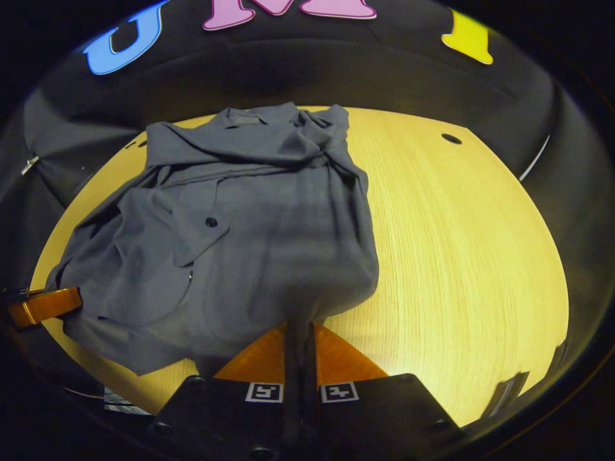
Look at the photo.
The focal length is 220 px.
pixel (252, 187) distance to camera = 0.278 meters
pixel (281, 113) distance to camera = 0.433 meters
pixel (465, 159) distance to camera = 0.333 meters
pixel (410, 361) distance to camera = 0.145 meters
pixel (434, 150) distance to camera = 0.348 meters
